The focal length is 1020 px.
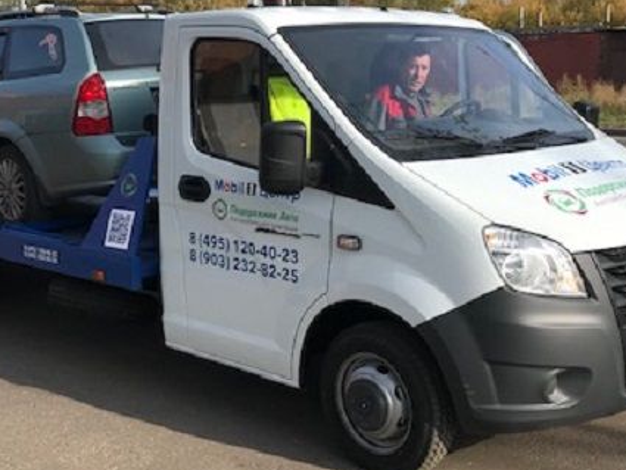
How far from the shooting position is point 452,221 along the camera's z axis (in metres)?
3.91

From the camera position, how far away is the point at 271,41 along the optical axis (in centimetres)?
453

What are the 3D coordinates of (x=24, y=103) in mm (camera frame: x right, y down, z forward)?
(-1799, -818, 6230)

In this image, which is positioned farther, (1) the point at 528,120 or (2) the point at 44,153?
(2) the point at 44,153

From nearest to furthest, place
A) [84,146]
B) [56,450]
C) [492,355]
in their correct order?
[492,355] < [56,450] < [84,146]

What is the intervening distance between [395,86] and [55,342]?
3.06 m

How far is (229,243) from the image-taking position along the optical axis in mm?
4653

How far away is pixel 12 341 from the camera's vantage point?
6.44 m

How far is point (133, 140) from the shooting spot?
5924 millimetres

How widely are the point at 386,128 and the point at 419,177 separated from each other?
36 cm

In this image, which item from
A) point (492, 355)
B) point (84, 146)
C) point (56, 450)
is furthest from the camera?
point (84, 146)

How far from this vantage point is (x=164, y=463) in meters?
4.47

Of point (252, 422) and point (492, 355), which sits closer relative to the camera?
point (492, 355)

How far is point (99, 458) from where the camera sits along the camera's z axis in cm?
451

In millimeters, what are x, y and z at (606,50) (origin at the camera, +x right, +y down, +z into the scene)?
(10347, -6526, 36695)

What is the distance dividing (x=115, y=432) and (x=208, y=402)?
1.94 ft

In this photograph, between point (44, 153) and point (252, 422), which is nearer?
point (252, 422)

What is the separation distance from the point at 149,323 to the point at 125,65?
1.60 m

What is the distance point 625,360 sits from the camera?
404cm

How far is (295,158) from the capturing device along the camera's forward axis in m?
4.14

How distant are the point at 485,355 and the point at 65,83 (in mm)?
3268

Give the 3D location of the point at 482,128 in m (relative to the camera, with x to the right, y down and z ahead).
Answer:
(0.76, -0.48, 4.61)

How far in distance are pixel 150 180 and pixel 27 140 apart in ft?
4.80
